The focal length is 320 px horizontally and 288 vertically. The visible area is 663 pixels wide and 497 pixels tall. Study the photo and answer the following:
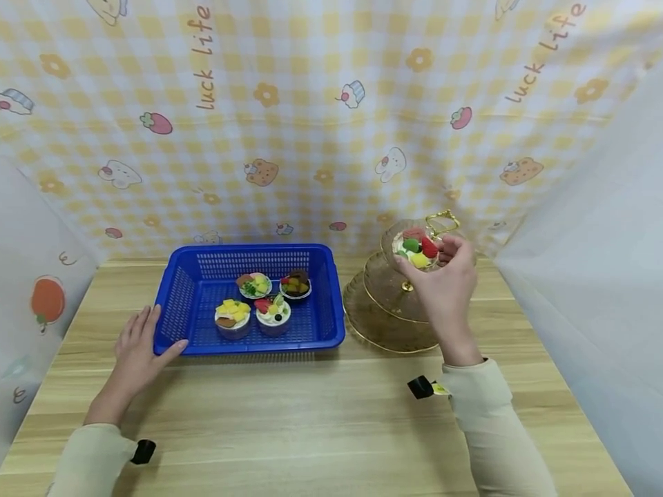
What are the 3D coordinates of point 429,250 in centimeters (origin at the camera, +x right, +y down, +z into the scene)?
(14.2, 0.3, 48.5)

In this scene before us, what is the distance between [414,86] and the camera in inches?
19.29

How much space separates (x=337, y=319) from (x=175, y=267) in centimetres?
34.9

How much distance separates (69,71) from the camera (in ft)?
1.337

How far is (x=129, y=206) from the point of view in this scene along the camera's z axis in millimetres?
625

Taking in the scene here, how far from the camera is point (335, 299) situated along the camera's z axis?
630 millimetres

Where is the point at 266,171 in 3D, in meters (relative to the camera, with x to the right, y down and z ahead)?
(-0.124, -0.161, 0.598)

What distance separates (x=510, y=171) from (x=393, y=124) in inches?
10.16

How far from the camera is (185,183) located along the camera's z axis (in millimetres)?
592

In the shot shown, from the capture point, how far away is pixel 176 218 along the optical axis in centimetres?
67.0

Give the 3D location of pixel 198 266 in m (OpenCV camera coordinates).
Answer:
(-0.302, 0.046, 0.706)

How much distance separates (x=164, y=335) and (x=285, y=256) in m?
0.306

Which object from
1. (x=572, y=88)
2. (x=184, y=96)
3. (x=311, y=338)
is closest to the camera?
(x=184, y=96)

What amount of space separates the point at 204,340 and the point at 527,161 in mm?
724

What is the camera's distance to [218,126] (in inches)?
19.97

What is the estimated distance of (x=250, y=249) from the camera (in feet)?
2.328

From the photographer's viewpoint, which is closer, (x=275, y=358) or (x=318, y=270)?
(x=275, y=358)

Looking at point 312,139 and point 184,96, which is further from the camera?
point 312,139

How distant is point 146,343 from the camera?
0.506m

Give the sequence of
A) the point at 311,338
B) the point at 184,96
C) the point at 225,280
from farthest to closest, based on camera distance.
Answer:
the point at 225,280 > the point at 311,338 > the point at 184,96

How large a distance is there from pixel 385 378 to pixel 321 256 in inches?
11.84

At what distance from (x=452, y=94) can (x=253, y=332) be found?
1.937ft

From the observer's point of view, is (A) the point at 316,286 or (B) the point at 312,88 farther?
(A) the point at 316,286
